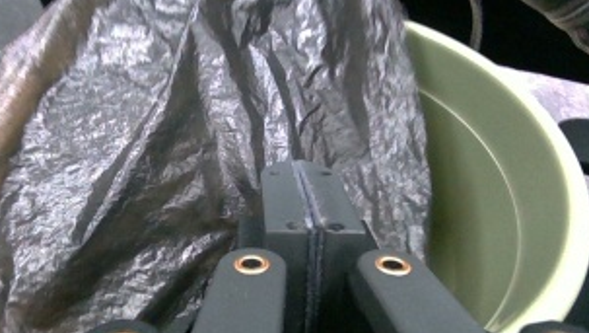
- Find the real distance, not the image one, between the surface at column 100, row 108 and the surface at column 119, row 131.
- Roughly 0.6in.
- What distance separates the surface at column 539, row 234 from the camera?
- Roughly 6.8in.
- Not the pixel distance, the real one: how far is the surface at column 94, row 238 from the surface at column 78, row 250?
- Roughly 0.2in.
